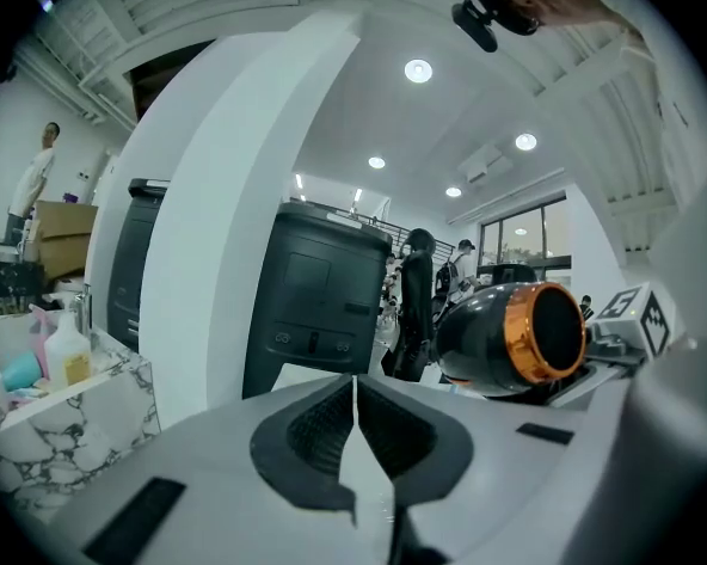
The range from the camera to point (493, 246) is 5.41 m.
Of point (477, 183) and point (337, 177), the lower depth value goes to point (477, 183).
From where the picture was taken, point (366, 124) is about 3.89 m away.
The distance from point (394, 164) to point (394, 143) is 0.74 m.
